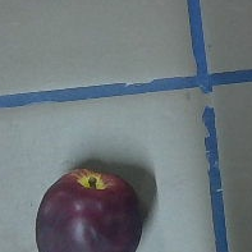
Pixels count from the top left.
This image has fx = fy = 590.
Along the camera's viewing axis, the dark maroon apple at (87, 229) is 43.0 cm out.
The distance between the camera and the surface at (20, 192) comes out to 50.6 cm.
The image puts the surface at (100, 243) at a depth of 43.2 cm.
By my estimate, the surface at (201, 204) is 48.9 cm from the camera.
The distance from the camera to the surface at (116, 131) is 49.0 cm.
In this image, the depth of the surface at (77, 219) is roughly 43.1 cm.
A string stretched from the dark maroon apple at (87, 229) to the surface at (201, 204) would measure 10.6 cm.
